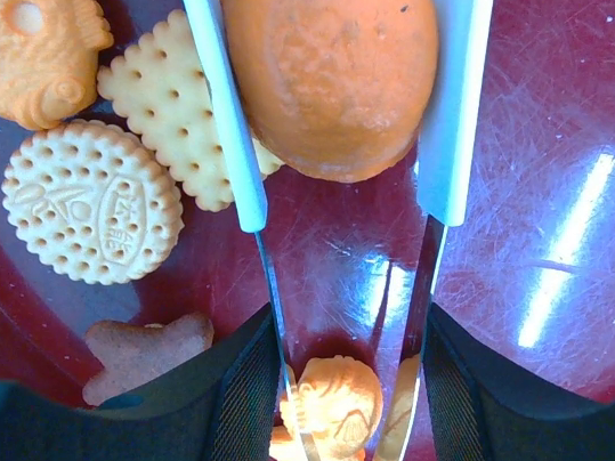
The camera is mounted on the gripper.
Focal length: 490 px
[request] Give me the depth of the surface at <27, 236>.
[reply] Estimated at 14.8 cm.
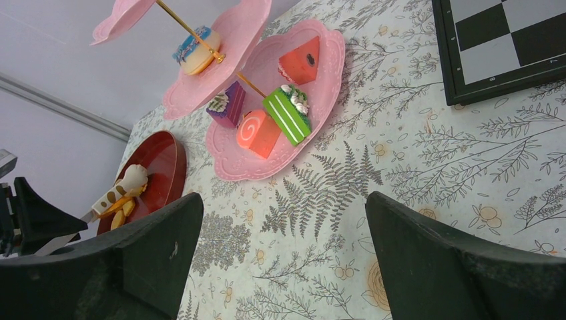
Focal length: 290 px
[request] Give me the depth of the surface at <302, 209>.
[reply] Estimated at 32.1 cm.
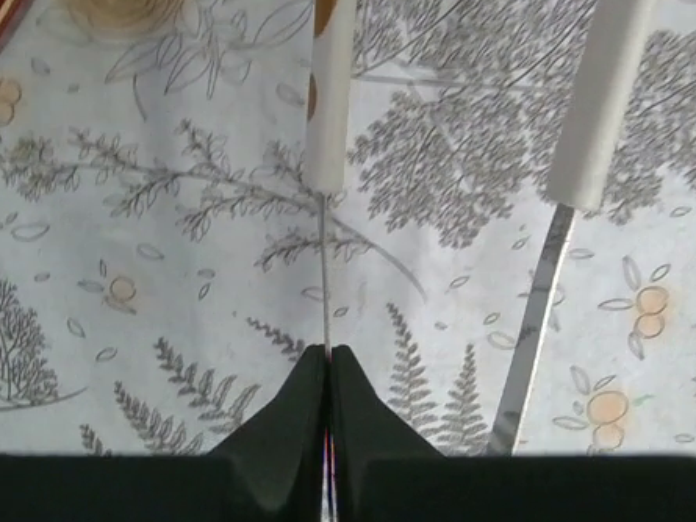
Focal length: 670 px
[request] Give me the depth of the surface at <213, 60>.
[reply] Estimated at 19.4 cm.
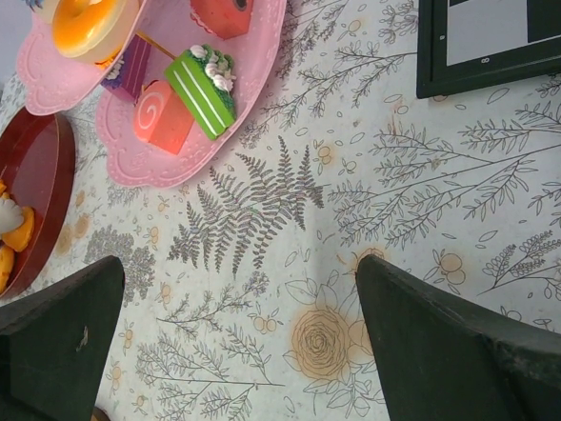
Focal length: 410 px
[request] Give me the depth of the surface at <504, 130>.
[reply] Estimated at 22.2 cm.
